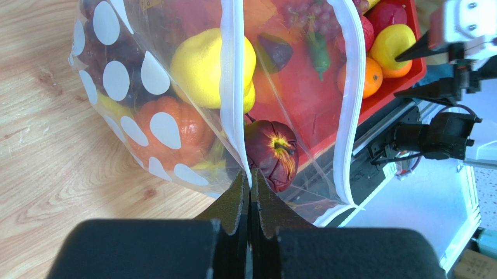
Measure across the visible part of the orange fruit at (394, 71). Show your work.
True size ≈ 5.2 cm
Endpoints: (383, 74), (411, 67)
Size in the image = √((411 - 383)² + (74 - 67)²) = 29 px
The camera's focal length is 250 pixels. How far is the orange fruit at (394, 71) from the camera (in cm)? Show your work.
Depth = focal length · true size / size in the image = 250 · 5.2 / 29 = 44.8 cm
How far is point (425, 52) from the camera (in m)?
0.35
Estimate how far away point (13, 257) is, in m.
0.27
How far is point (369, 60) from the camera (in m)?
0.43
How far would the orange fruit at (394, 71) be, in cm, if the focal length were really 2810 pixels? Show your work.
Depth = focal length · true size / size in the image = 2810 · 5.2 / 29 = 503.9 cm
